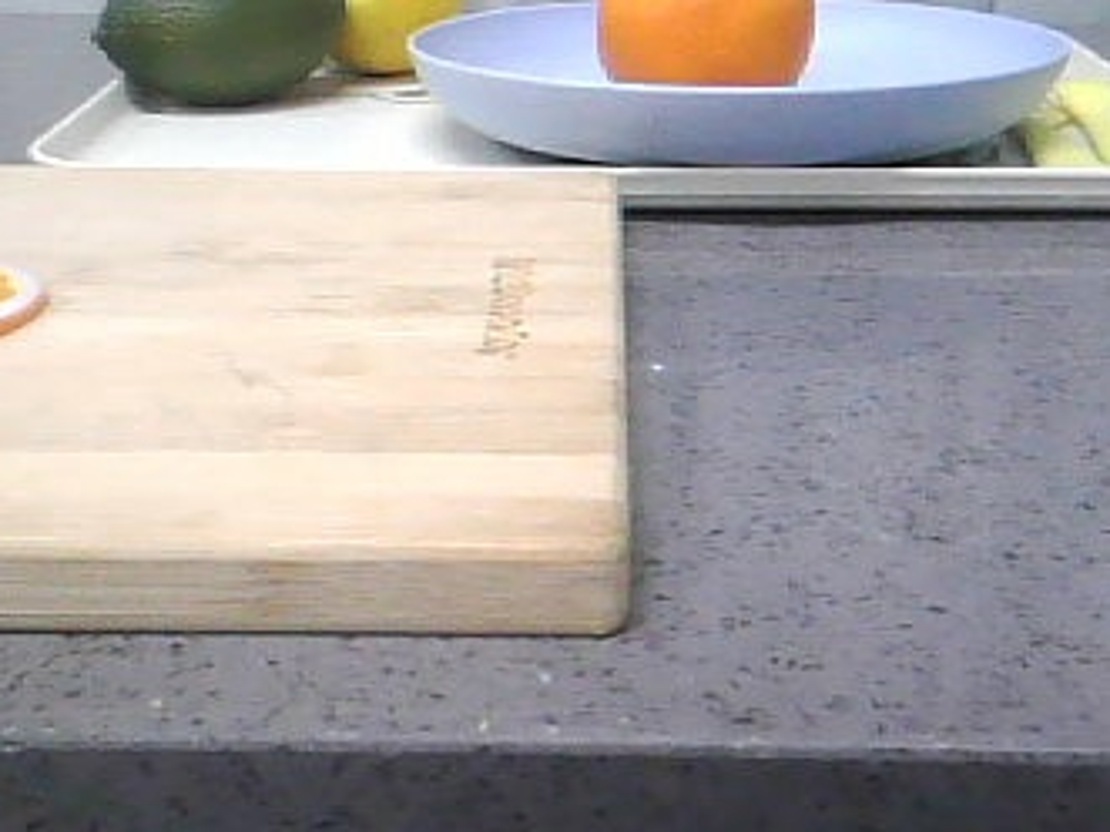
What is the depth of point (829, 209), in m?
0.493
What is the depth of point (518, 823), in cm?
25.0
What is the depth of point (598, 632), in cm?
26.9
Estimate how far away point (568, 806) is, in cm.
24.9
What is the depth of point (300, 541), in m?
0.267
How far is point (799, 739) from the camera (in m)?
0.245
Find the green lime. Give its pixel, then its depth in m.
(236, 11), 0.590 m
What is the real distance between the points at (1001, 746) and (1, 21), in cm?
76.0
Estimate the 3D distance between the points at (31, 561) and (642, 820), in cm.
10.6
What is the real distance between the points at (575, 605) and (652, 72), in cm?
31.3
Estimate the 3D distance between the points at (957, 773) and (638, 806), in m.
0.048
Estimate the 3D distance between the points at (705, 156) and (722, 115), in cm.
1.5
